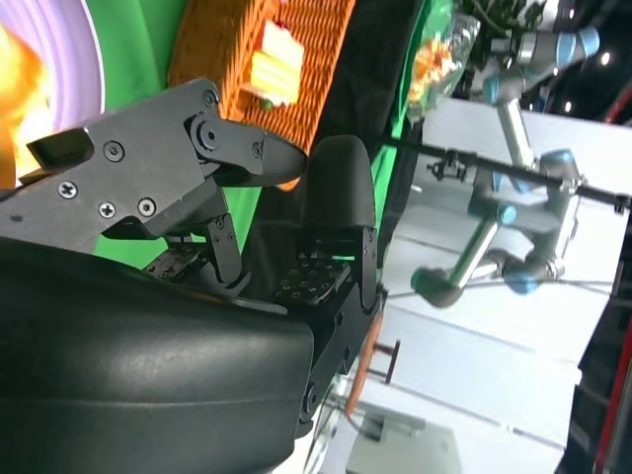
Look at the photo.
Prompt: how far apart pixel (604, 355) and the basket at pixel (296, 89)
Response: 405 cm

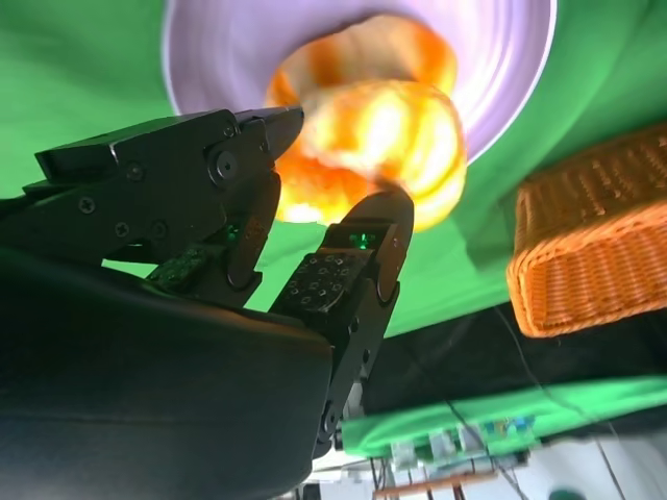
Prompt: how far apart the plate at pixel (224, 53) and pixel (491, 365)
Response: 81 cm

